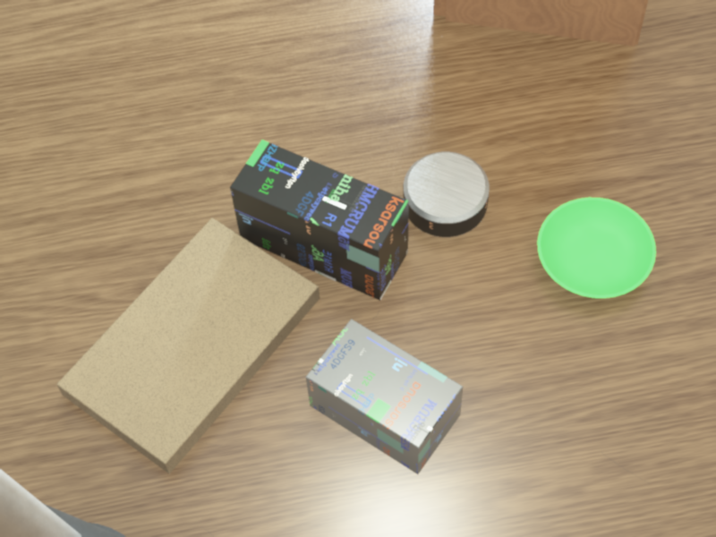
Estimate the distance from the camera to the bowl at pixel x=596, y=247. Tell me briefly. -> The camera is 1.29 m from the bowl at pixel x=596, y=247.
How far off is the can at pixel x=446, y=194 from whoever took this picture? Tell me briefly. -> I'd estimate 1.29 m.
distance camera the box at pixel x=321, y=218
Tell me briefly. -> Maybe 1.21 m.
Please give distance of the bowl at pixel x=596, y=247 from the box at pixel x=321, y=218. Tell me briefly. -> Close to 0.28 m.
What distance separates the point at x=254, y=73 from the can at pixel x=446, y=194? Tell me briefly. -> That's roughly 0.27 m.
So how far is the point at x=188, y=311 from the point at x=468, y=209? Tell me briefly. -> Looks like 0.29 m.
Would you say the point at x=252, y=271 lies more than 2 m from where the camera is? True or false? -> false
